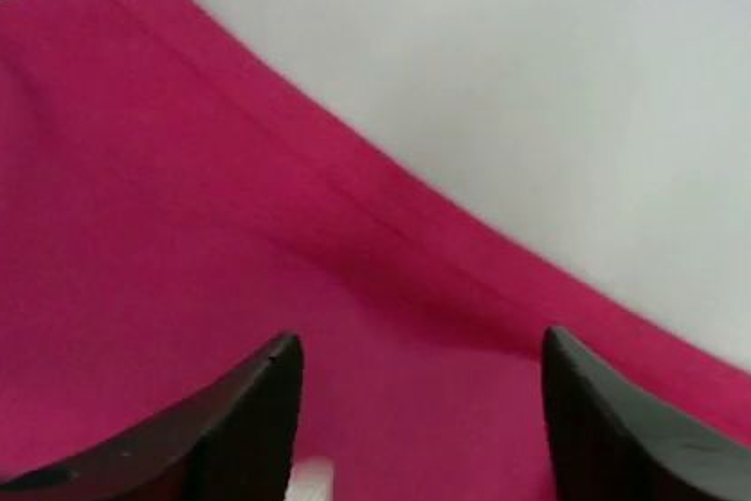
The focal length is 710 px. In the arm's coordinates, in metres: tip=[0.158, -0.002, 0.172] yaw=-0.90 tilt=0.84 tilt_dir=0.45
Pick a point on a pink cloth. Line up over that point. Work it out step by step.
Pink cloth: at (90, 200)
Where the gripper would land: (327, 276)
Error right in the image ≈ -0.096 m
Error up in the image ≈ 0.032 m
Image right, in the arm's axes = (cos(yaw), sin(yaw)) = (cos(-0.90), sin(-0.90)) = (0.622, -0.783)
Image up, in the arm's axes = (-sin(yaw), cos(yaw)) = (0.783, 0.622)
Move = error right · image right + error up · image up = -0.096 · (0.622, -0.783) + 0.032 · (0.783, 0.622) = (-0.035, 0.095) m
Target = tip + move = (0.158, -0.002) + (-0.035, 0.095) = (0.123, 0.093) m
Length of the move = √((-0.035)² + 0.095²) = 0.101 m
Lined up to begin with (within 0.02 m)? 0.101 ≥ 0.02, so no
